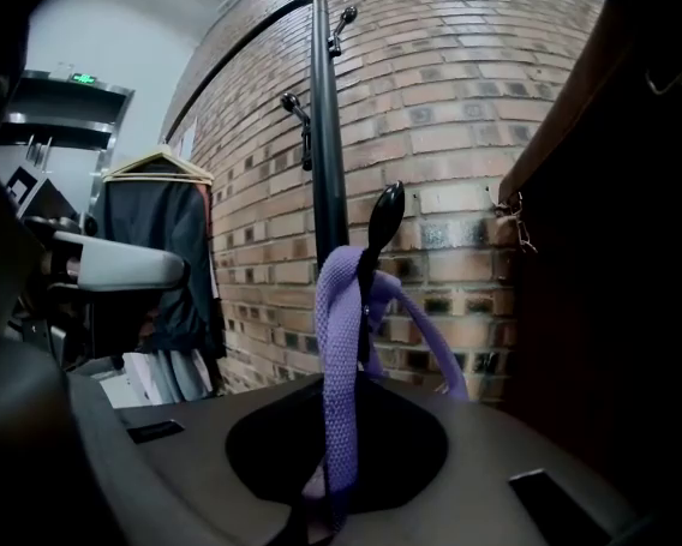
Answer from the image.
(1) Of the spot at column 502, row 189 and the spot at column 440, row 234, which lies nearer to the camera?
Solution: The spot at column 502, row 189.
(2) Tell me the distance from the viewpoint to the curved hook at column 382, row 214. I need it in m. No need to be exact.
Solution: Roughly 0.11 m.
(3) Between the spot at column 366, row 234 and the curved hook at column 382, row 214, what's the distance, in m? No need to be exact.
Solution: Roughly 0.25 m.
